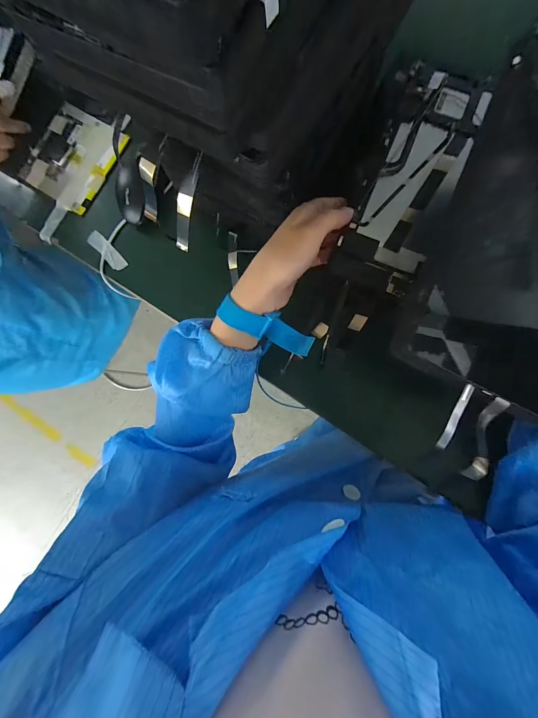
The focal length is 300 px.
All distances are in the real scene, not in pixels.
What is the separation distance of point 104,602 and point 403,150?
0.427 metres

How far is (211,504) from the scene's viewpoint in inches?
10.02

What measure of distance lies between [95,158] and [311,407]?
17.98 inches

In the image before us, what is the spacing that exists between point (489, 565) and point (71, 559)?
0.288 meters

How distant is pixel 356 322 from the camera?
0.330 metres

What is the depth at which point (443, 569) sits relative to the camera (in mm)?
210

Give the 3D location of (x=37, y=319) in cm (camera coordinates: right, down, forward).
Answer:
(-43.8, -7.5, 56.7)

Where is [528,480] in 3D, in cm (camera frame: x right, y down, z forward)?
(24.0, 11.2, 27.7)

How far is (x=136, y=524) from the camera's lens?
231mm

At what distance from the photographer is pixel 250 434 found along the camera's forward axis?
1.101 m

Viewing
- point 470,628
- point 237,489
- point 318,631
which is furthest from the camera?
point 237,489

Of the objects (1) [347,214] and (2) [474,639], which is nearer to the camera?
(2) [474,639]

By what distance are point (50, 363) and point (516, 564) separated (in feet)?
2.582

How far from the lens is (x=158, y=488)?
254 mm

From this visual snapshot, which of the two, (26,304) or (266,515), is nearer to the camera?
(266,515)

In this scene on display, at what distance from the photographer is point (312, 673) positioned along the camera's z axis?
14.0cm

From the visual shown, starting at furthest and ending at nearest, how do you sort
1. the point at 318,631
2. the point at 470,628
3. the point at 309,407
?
1. the point at 309,407
2. the point at 470,628
3. the point at 318,631

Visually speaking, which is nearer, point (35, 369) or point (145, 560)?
point (145, 560)

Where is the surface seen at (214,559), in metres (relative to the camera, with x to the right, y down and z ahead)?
(-0.037, 0.136, 0.204)

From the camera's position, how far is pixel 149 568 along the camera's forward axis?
19.9 cm

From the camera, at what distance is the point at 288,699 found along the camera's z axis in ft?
0.428

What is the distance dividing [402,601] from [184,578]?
0.134 meters

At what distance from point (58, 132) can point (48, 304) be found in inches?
11.54
